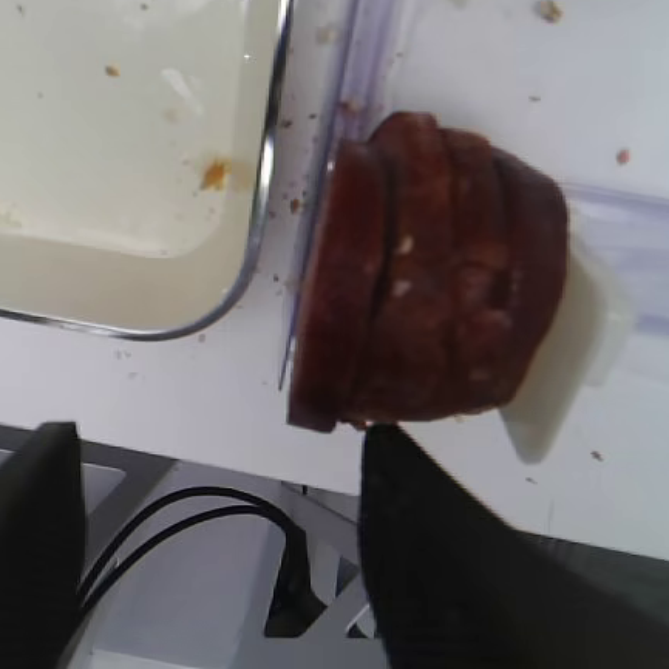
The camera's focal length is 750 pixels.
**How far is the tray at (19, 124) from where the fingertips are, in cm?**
approx 11.2 cm

